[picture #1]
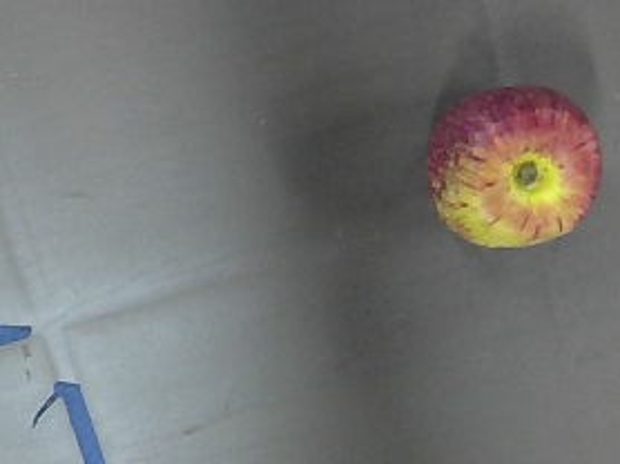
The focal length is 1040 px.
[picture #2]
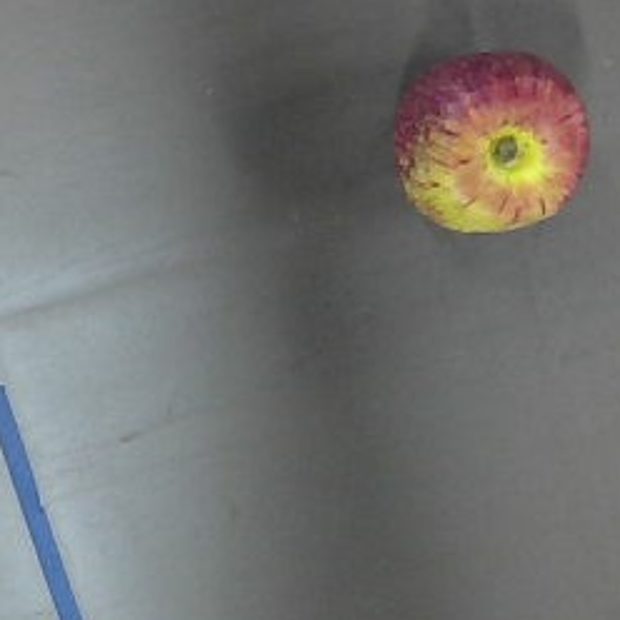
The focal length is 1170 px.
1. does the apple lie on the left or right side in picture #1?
right
